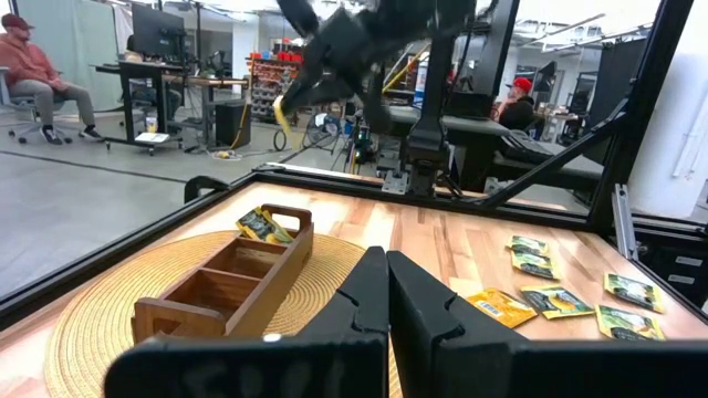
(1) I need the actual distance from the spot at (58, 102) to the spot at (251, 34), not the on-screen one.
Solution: 2.18 metres
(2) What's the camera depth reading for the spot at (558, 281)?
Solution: 0.50 metres
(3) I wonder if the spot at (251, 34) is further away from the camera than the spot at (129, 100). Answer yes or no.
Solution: yes
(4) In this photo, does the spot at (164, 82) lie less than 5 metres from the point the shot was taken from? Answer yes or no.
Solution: yes
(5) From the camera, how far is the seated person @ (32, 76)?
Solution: 3.25 metres
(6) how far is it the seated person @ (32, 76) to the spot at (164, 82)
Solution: 1.09 metres
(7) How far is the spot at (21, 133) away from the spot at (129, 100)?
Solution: 1.14 metres
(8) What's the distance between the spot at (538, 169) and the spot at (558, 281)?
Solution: 0.28 metres
